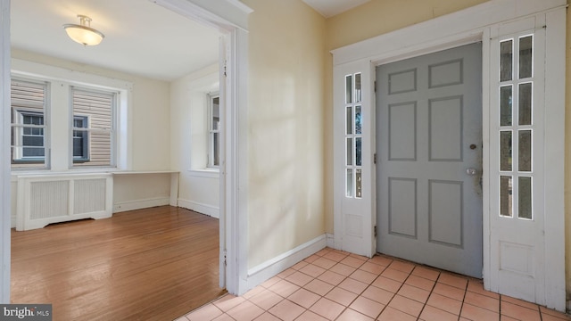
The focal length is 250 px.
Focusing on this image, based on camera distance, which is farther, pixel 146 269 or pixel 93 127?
pixel 93 127

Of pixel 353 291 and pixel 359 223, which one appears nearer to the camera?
pixel 353 291

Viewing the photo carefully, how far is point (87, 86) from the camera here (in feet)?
15.2

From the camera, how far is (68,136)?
4430mm

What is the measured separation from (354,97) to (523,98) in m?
1.43

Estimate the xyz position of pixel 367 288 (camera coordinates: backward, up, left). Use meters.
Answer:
(-2.17, -1.10, -0.70)

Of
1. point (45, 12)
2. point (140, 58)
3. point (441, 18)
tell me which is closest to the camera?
point (441, 18)

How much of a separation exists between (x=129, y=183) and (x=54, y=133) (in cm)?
145

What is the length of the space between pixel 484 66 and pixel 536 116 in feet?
1.82

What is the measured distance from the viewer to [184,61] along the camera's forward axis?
14.4 feet

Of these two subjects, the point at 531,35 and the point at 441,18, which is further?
the point at 441,18

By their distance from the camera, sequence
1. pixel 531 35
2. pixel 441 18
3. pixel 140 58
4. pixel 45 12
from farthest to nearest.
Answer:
pixel 140 58
pixel 45 12
pixel 441 18
pixel 531 35

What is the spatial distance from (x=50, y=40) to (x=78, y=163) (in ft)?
7.21

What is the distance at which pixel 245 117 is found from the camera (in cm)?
217

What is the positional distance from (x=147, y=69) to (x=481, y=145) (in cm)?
527

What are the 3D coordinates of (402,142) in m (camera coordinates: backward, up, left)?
(-2.68, 0.20, -1.25)

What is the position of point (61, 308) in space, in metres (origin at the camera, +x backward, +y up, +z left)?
(-1.89, -1.11, 1.69)

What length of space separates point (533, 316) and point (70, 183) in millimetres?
5911

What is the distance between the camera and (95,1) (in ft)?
8.46

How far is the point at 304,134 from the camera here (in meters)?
2.84

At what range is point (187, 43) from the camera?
3.63 m

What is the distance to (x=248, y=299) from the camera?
2.04m

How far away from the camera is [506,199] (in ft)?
6.82
